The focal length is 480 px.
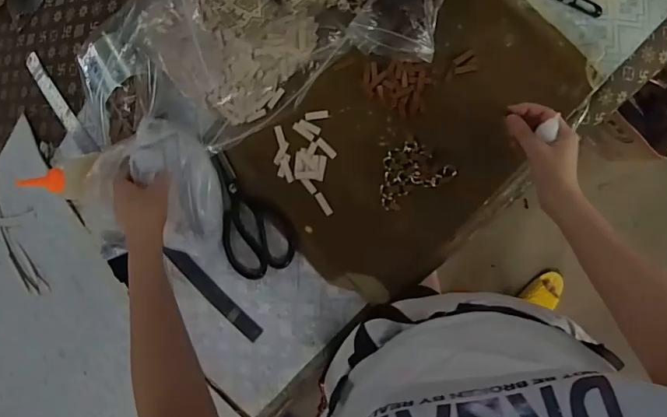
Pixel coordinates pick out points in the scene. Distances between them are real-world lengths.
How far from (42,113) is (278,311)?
56.3 centimetres

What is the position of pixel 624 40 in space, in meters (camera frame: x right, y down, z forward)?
(0.389, -0.228, 0.536)

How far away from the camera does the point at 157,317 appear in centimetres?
47.4

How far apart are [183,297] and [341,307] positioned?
0.25 meters

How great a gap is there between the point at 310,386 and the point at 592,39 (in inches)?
24.84

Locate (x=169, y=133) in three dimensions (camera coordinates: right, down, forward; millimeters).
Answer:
(-229, -95, 628)

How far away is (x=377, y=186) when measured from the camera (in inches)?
24.13

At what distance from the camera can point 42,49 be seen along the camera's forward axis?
0.73m

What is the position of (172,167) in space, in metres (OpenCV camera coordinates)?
(-0.217, -0.049, 0.614)

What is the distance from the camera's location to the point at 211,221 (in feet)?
2.07

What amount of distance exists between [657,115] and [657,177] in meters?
0.27

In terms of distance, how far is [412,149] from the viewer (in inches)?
23.33

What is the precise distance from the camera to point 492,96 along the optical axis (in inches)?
22.44

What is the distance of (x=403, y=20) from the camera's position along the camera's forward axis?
0.56 meters

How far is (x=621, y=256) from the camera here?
1.317 ft

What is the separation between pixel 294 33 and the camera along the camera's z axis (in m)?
0.62

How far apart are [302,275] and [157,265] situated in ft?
0.68
